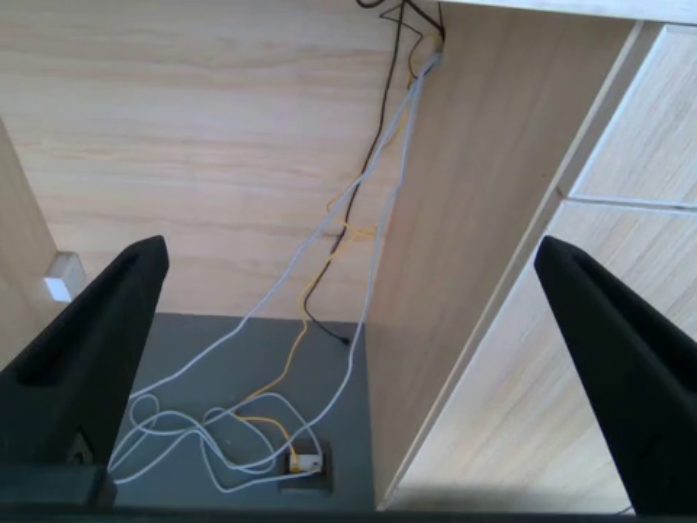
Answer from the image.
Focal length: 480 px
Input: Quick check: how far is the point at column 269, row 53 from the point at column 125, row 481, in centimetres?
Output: 86.1cm.
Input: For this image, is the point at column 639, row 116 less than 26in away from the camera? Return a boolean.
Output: True
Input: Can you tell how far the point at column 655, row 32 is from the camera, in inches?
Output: 11.4in.
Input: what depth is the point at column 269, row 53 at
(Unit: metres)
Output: 0.770m.
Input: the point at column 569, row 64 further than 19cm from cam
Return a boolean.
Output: True
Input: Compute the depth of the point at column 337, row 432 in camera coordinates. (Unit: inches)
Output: 41.4in.
